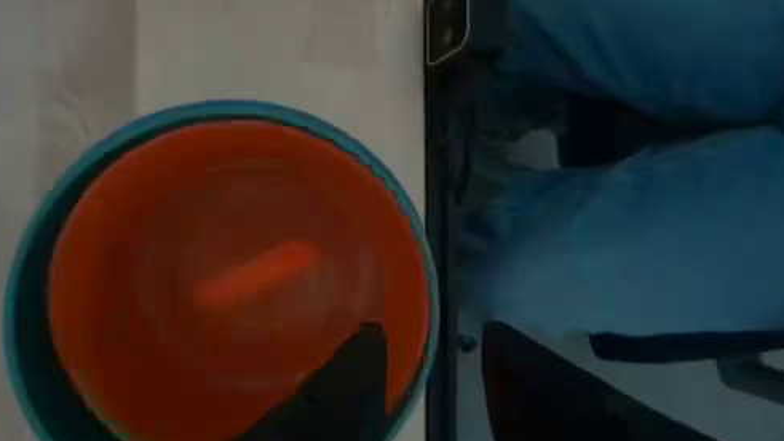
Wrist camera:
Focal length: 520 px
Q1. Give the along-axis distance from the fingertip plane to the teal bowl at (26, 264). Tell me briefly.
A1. Approx. 6.1 cm.

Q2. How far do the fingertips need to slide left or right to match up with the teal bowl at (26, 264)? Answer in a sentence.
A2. My estimate is 13.0 cm left.

